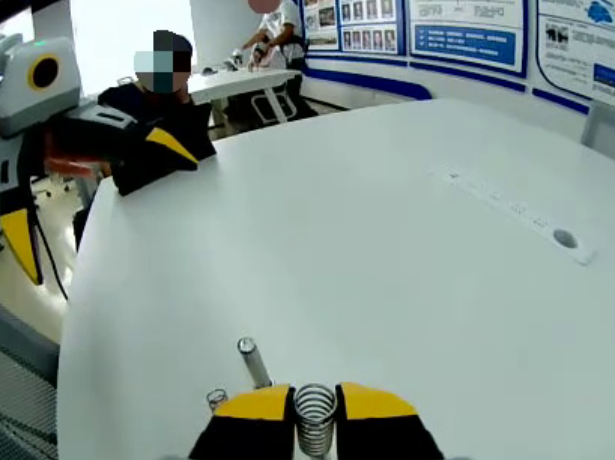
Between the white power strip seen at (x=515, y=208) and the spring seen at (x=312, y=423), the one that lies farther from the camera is the white power strip.
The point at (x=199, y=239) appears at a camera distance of 39.2cm.
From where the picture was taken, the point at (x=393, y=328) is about 25.1cm away.
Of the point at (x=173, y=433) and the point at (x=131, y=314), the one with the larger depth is the point at (x=131, y=314).
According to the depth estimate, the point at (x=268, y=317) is 27.5cm from the camera.
